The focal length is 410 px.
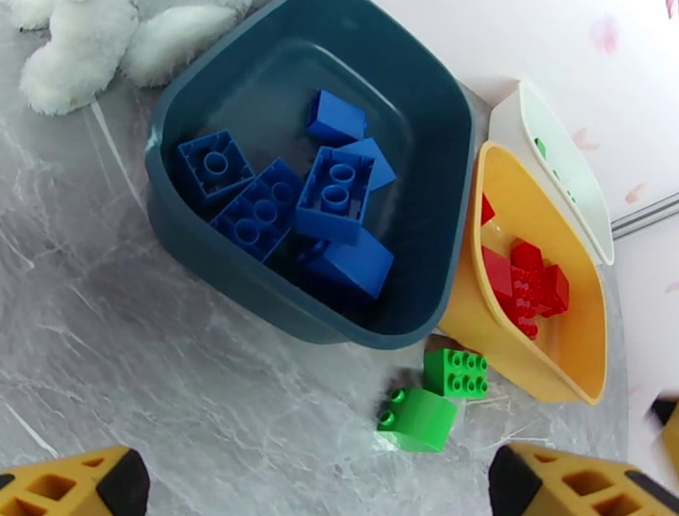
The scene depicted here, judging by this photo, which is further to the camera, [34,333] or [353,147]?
[353,147]

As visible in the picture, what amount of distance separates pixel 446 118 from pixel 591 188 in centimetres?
35.4

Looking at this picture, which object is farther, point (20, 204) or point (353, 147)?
point (353, 147)

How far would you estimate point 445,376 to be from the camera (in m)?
0.247

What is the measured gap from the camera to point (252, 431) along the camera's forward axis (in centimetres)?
18.4

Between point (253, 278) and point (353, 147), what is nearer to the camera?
point (253, 278)

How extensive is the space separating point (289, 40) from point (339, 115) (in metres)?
0.081

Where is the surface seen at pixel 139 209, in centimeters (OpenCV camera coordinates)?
(-10.1, -2.5, 18.6)

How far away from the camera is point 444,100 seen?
11.87 inches

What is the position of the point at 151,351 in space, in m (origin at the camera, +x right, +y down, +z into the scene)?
(-0.086, 0.043, 0.169)

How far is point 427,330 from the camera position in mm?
181

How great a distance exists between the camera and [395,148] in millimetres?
314

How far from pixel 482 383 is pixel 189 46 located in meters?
0.284

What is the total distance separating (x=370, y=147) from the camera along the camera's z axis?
247mm

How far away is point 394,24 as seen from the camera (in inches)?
10.73

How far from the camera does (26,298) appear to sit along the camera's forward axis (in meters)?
0.139

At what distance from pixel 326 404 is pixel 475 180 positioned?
0.171m

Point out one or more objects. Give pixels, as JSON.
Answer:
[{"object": "teal container", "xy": [265, 58]}]
